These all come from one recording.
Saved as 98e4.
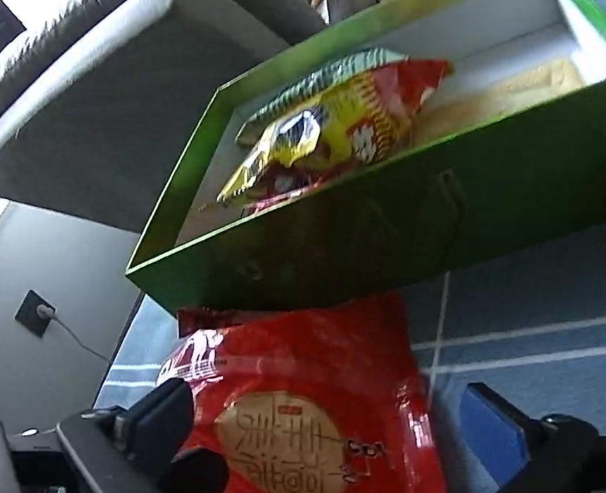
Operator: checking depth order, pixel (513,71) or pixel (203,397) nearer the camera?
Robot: pixel (203,397)
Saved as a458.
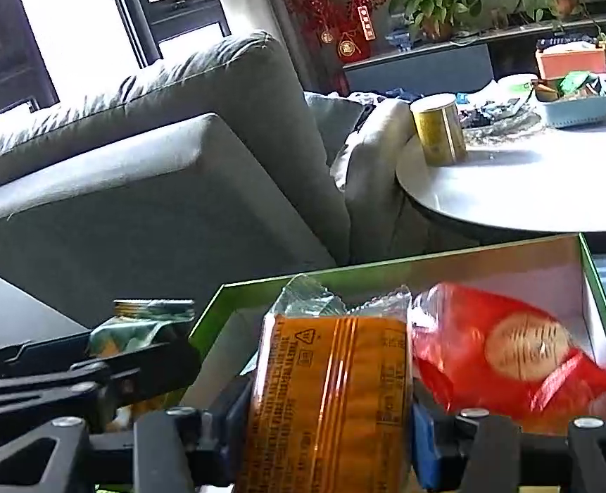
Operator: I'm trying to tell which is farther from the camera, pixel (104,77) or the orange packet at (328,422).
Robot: pixel (104,77)
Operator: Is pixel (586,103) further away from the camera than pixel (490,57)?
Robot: no
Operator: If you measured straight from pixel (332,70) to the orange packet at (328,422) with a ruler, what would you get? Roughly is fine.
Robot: roughly 246 centimeters
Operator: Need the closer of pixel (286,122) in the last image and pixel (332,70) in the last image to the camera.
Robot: pixel (286,122) in the last image
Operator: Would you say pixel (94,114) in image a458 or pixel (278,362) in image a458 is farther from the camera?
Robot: pixel (94,114) in image a458
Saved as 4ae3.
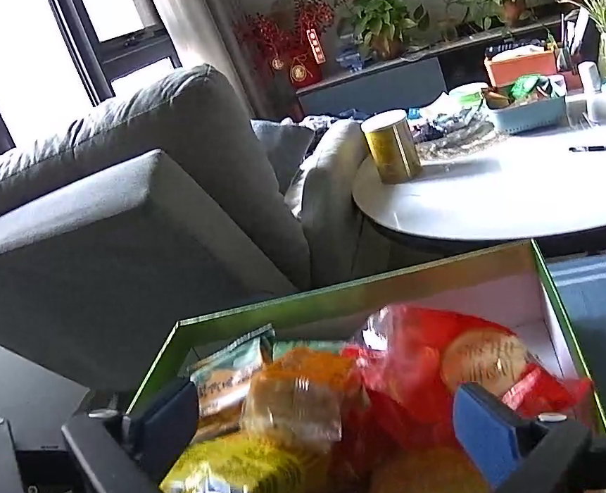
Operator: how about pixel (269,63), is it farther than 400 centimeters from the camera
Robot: no
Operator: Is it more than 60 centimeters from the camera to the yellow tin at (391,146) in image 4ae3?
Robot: yes
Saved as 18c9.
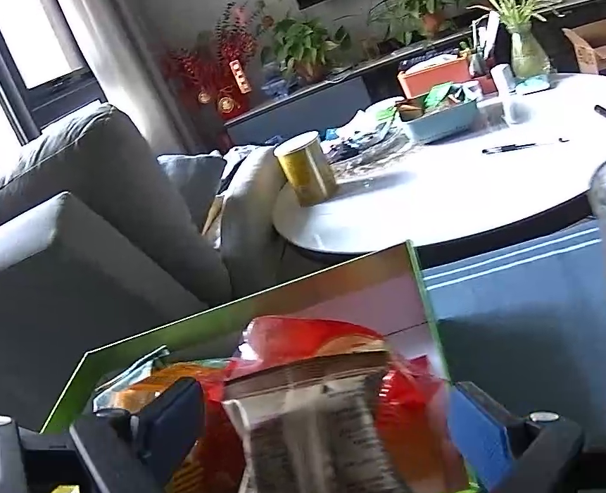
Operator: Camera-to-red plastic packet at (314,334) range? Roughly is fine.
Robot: roughly 27 centimeters
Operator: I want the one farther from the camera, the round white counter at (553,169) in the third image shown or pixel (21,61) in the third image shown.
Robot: pixel (21,61) in the third image shown
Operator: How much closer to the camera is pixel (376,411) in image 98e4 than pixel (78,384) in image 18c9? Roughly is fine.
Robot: 18 centimeters
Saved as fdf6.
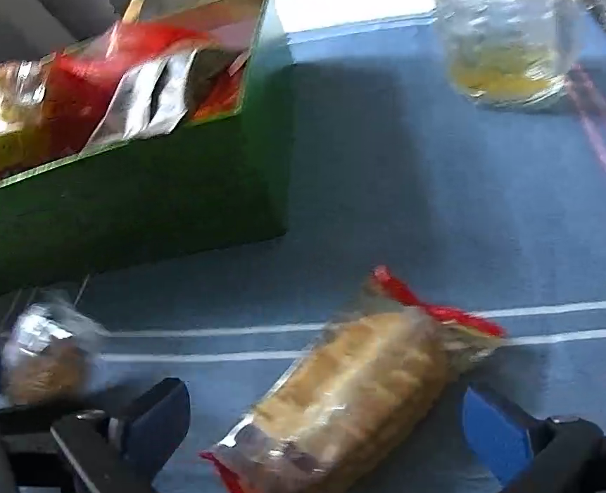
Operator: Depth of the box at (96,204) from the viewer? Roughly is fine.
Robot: roughly 24 centimeters
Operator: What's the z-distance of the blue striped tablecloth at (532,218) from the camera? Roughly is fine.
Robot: roughly 22 centimeters
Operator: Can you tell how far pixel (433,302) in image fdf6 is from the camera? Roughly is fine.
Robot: roughly 20 centimeters
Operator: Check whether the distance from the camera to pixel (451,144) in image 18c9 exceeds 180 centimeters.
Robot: no
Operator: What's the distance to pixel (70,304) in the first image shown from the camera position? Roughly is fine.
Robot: roughly 121 centimeters
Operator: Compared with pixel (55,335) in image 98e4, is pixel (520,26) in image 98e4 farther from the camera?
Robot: no
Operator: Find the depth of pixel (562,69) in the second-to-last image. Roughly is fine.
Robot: roughly 207 centimeters
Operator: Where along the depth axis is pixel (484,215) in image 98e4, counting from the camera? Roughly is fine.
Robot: roughly 21 centimeters
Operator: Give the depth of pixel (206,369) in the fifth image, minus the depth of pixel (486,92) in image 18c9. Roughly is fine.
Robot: -93 centimeters
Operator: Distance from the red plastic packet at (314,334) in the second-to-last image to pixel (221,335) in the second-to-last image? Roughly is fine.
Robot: roughly 13 centimeters
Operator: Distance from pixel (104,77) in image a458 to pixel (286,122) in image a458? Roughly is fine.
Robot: roughly 131 centimeters
